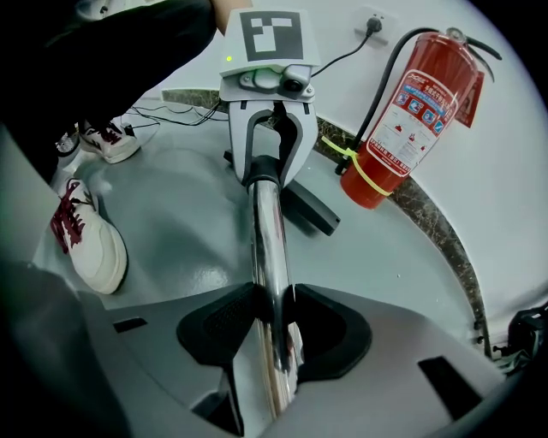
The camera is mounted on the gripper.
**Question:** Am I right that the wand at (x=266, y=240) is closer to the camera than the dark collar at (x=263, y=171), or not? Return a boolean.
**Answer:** True

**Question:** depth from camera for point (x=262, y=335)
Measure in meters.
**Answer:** 0.080m.

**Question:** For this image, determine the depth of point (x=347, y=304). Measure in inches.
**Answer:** 2.2in.

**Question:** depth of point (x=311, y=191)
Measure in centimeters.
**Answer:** 28.5cm.

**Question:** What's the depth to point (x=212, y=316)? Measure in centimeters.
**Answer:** 5.1cm.

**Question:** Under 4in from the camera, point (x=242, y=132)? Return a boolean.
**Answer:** False

